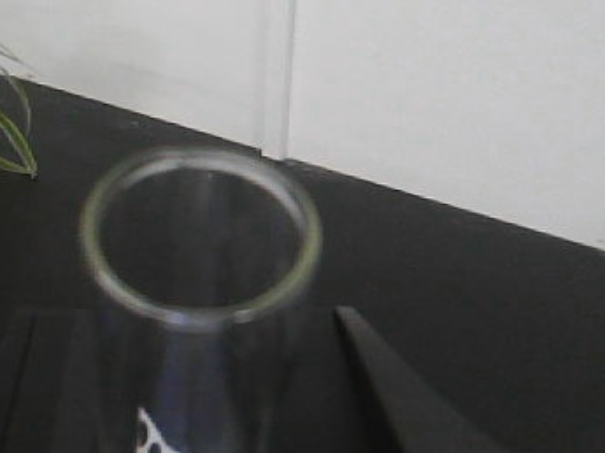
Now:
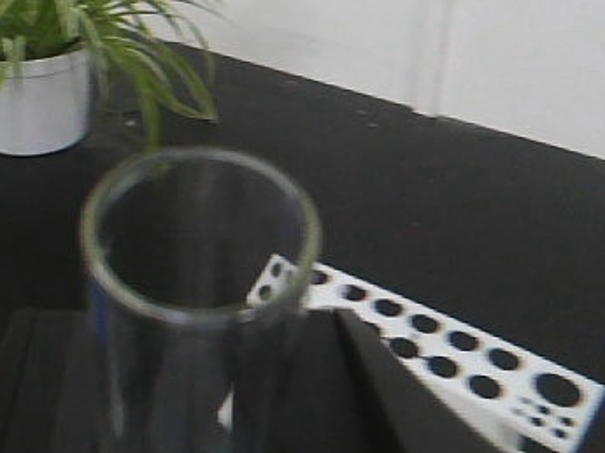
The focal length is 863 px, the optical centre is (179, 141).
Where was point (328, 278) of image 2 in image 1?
hidden
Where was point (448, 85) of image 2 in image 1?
[294, 122]
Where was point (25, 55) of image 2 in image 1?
out of view
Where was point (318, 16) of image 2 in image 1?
[156, 49]
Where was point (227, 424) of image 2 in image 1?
moved
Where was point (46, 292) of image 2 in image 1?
out of view
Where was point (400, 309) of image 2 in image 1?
out of view
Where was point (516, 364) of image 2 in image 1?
out of view
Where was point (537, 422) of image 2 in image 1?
out of view
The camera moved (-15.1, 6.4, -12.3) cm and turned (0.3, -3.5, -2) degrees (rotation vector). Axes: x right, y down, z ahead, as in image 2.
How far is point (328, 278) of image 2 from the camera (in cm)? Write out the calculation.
Same point in image 1: hidden, so can't triangulate
Depth by eye ≈ 66.0 cm
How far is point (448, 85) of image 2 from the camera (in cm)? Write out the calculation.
Same point in image 1: (294, 122)
Lens distortion: small
Corrected for the turn = (294, 122) rotated by (-0.3, 3.5, 2) degrees = (349, 131)
Parallax in x = 349 - 448 = -99 px
Pixels from centre = 349 - 179 = 170 px
Depth = (focal length · move right - pixels from centre · move ahead) / parallax = (863 · (-15.1) - 170 · (-12.3)) / (-99) = (-13031.3 - (-2091)) / (-99) = -10940.3 / (-99) = 110.5 cm
